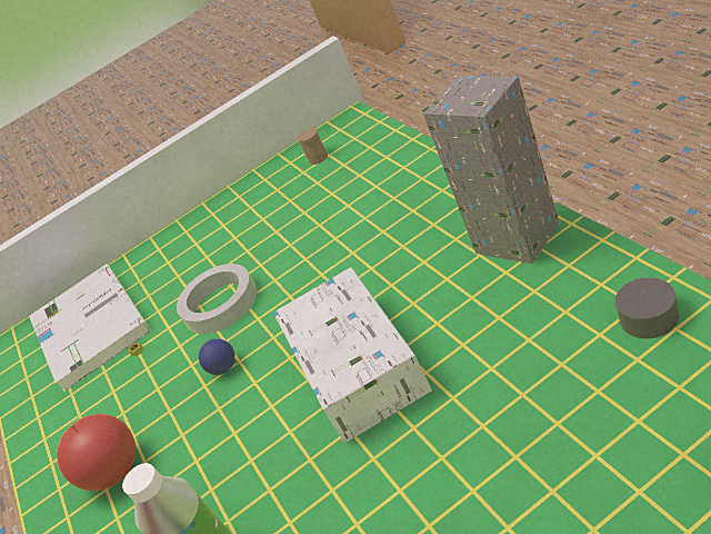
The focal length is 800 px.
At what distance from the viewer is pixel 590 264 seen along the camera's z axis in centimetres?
85.5

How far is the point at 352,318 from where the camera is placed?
2.776 feet

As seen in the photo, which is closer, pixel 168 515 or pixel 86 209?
pixel 168 515

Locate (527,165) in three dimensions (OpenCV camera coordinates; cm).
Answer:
(18.1, -10.7, 84.5)

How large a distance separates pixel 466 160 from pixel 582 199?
159.0 cm

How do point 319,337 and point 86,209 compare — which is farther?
point 86,209

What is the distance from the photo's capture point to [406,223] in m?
1.03

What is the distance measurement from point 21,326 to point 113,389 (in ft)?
0.96

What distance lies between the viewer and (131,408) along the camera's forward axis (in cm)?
96.4

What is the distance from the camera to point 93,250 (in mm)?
1231

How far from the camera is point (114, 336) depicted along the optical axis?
3.470 feet

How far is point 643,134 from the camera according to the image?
2.44 meters

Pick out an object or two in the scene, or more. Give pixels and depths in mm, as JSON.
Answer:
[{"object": "box", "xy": [351, 354], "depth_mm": 806}, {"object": "bottle", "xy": [169, 504], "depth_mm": 678}, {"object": "ball", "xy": [217, 356], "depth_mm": 921}]

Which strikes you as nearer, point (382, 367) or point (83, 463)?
point (382, 367)

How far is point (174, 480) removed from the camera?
27.53 inches

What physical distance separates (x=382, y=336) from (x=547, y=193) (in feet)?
0.83

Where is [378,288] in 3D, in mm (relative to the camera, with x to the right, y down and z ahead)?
(27, 26, 958)

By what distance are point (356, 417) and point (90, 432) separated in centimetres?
28.6
